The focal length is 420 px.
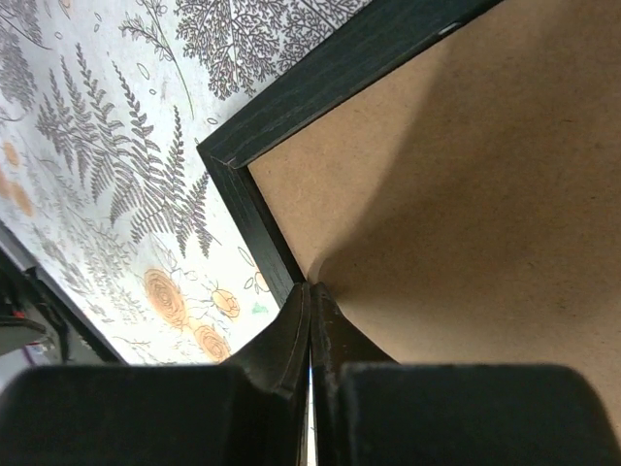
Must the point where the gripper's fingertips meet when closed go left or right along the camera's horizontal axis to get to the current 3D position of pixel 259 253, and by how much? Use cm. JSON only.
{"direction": "left", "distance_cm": 2.1}

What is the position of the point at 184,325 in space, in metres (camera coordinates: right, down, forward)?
(-0.074, 0.055, 0.247)

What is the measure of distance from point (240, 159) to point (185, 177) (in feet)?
0.163

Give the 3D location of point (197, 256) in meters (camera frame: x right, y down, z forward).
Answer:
(-0.056, 0.012, 0.209)

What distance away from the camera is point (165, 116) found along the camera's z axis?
181mm

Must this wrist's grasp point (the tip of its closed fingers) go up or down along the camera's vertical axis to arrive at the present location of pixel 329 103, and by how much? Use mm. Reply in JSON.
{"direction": "up", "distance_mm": 58}

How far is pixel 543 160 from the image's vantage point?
9.6 cm

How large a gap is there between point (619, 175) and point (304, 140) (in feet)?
0.274

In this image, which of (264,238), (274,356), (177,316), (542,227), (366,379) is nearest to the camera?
(366,379)

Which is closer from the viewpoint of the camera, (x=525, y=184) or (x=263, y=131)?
(x=525, y=184)

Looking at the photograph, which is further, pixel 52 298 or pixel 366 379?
pixel 52 298

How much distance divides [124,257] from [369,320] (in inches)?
6.95

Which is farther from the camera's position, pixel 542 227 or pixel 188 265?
pixel 188 265

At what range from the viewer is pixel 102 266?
0.287 m

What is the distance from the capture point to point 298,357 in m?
0.081

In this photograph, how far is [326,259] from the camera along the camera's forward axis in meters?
0.148

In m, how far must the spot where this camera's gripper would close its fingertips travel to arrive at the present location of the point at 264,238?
0.027

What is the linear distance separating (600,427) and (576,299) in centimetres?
8.7

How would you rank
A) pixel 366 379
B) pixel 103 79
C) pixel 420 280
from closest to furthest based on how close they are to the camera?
pixel 366 379, pixel 420 280, pixel 103 79

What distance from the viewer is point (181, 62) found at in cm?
16.2

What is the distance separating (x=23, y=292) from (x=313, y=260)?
37.3 centimetres

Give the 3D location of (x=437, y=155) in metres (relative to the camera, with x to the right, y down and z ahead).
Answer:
(0.033, -0.020, 0.110)

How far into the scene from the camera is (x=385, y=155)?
11.9 cm

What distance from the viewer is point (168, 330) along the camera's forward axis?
0.264 meters

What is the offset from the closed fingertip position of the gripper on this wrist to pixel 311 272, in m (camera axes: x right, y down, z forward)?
(0.000, -0.006, 0.005)

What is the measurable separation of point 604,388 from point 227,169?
13.5cm

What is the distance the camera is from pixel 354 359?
3.10 inches
